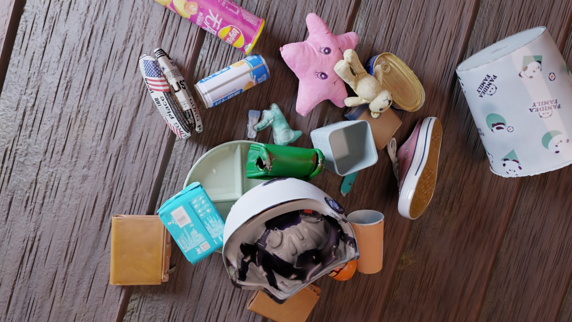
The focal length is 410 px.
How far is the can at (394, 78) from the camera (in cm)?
87.1
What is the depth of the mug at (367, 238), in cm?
89.1
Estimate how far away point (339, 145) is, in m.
0.773
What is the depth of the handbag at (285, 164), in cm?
75.3
